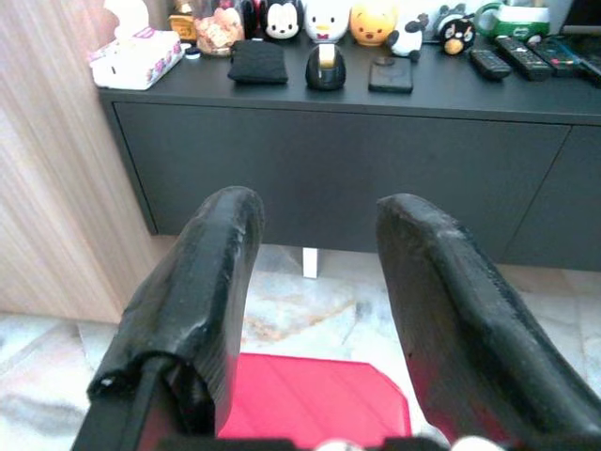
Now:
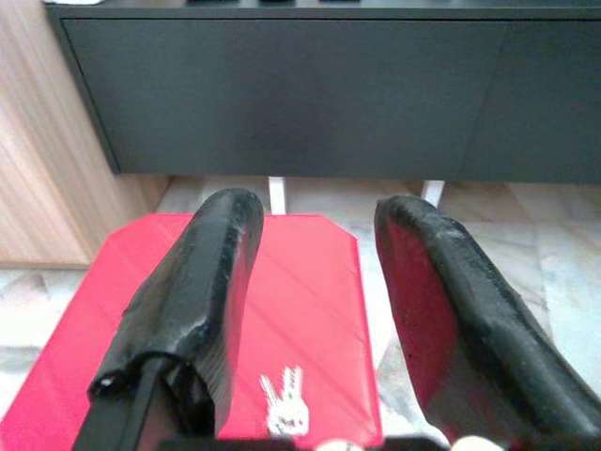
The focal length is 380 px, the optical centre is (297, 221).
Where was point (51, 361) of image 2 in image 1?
out of view
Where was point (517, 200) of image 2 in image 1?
[561, 269]
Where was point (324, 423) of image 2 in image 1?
out of view
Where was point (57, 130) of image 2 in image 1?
[103, 207]
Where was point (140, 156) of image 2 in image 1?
[178, 221]
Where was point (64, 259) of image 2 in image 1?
[100, 319]
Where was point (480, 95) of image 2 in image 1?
[531, 189]
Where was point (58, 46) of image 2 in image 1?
[108, 126]
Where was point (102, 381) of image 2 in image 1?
on the gripper
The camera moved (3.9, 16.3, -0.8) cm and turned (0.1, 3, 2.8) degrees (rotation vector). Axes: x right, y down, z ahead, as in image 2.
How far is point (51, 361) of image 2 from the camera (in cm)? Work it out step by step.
Same point in image 1: out of view, so can't triangulate
Depth by eye: about 30.1 cm
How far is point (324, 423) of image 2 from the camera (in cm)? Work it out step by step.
Same point in image 1: out of view, so can't triangulate
Depth by eye: about 26.0 cm
